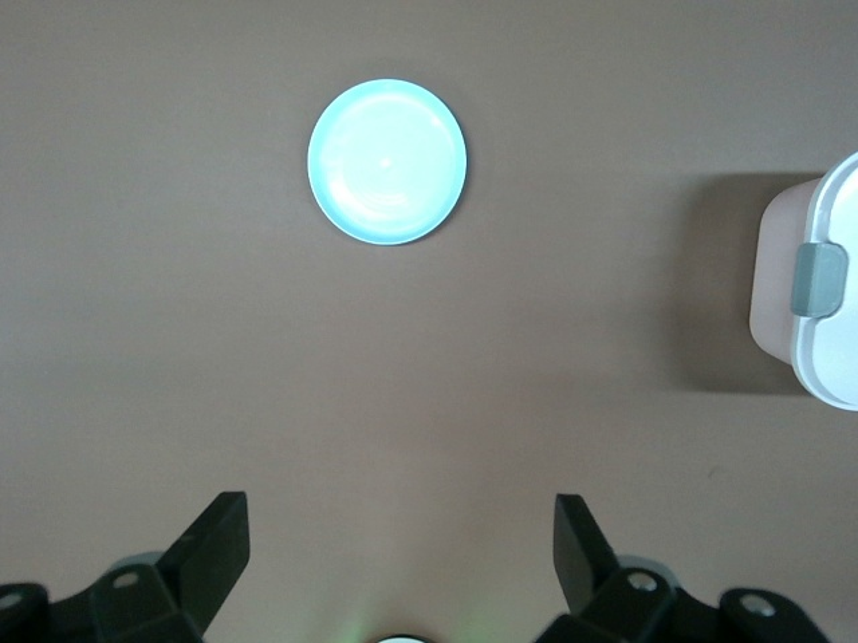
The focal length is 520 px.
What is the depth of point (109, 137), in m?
0.636
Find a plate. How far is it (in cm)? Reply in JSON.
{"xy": [385, 154], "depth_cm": 60.9}
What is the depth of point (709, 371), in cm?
62.4
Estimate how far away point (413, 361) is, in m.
0.651
